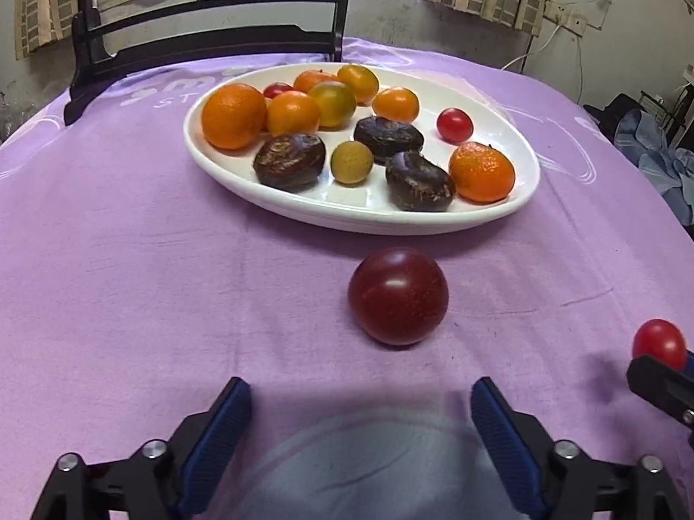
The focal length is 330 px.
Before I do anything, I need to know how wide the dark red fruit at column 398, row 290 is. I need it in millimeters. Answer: roughly 38 millimetres
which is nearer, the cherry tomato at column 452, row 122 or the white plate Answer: the white plate
